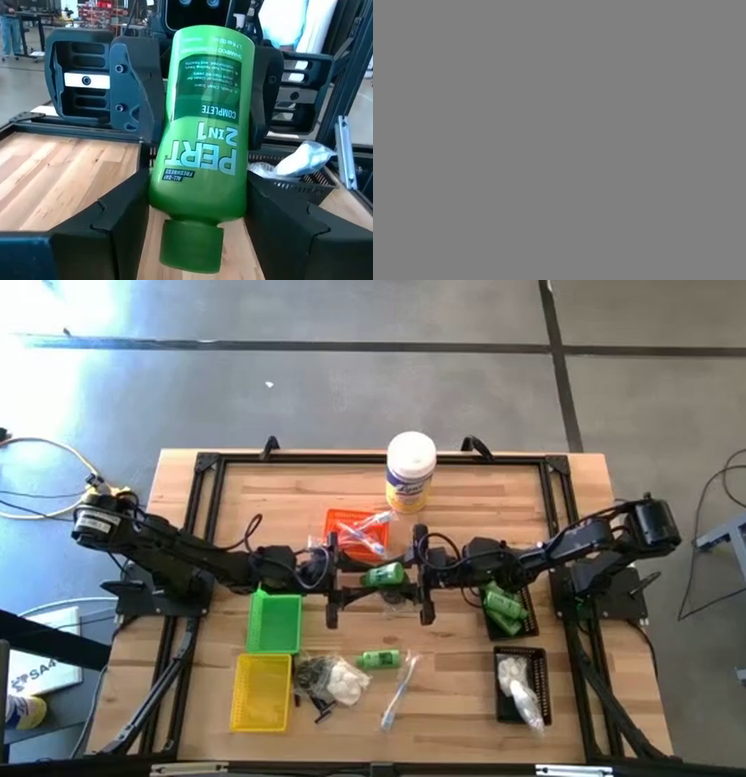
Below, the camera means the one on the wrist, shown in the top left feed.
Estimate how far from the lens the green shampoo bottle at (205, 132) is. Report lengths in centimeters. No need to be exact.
10
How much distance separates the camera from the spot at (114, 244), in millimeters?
59
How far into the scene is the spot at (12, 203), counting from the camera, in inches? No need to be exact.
14
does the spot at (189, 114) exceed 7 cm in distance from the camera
Yep
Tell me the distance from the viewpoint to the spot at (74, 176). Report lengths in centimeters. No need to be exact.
44
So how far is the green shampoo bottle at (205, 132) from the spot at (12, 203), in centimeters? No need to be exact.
39
